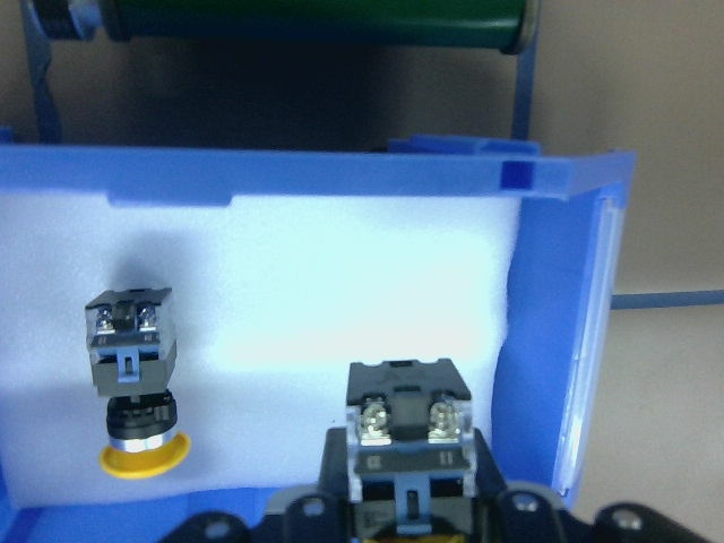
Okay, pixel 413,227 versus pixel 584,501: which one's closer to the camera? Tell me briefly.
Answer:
In the comparison between pixel 413,227 and pixel 584,501, the closer to the camera is pixel 413,227.
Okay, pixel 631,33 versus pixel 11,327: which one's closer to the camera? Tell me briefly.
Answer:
In the comparison between pixel 631,33 and pixel 11,327, the closer to the camera is pixel 11,327.
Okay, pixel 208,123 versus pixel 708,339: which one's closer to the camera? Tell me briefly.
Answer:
In the comparison between pixel 208,123 and pixel 708,339, the closer to the camera is pixel 208,123.
